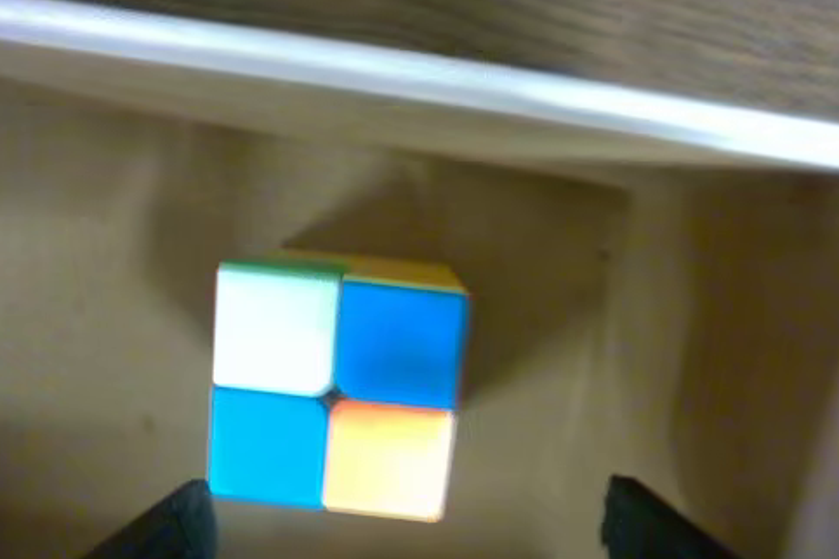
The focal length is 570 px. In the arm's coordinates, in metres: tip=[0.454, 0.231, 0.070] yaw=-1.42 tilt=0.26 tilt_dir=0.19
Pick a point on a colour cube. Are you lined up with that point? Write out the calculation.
Colour cube: at (339, 325)
Where the gripper would land: (395, 454)
Error right in the picture ≈ -0.011 m
Error up in the picture ≈ 0.027 m
Picture right, in the arm's axes = (cos(yaw), sin(yaw)) = (cos(-1.42), sin(-1.42)) = (0.150, -0.989)
Picture up, in the arm's axes = (-sin(yaw), cos(yaw)) = (0.989, 0.150)
Move = error right × picture right + error up × picture up = -0.011 × (0.150, -0.989) + 0.027 × (0.989, 0.150) = (0.025, 0.015) m
New position = tip + move = (0.454, 0.231) + (0.025, 0.015) = (0.479, 0.246) m
Distance to move = √(0.025² + 0.015²) = 0.029 m
Lined up (within 0.02 m)? 0.029 ≥ 0.02, so no
